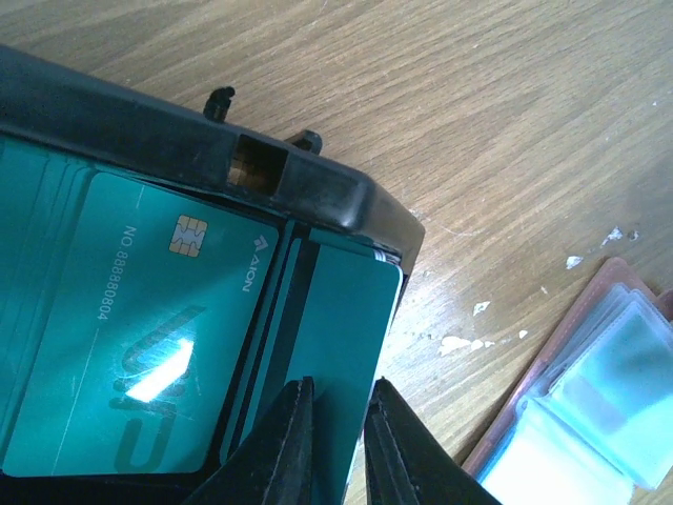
- Which is nearer to us in this shot, point (194, 240) or point (334, 37)?
= point (194, 240)
- Estimate the camera's range to point (267, 334). Report lengths in centimeters. Just the number.
= 11.7
- dist point (607, 293) to point (383, 294)? Report lengths in centimeters. Just the number.
= 14.8
- between point (47, 426) and point (607, 293) which is further from camera
= point (607, 293)
- Does point (383, 294) appear deeper in the image than point (524, 176)? Reply YES or NO.
= NO
